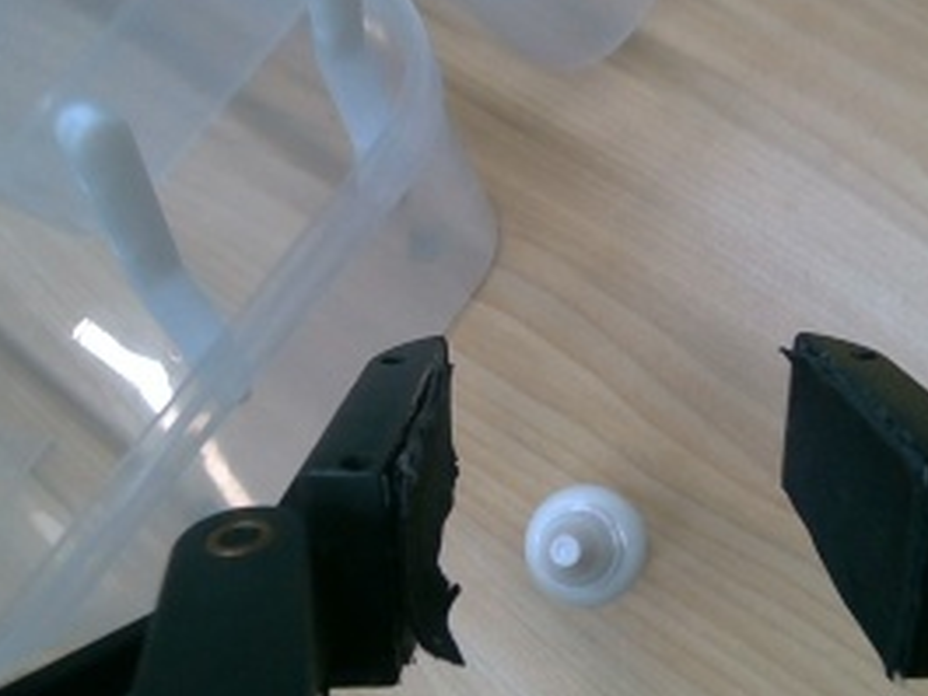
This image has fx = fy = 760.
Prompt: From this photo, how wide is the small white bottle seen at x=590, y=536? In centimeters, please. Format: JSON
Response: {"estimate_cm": 3.0}

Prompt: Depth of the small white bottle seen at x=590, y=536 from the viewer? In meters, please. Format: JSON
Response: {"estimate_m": 0.171}

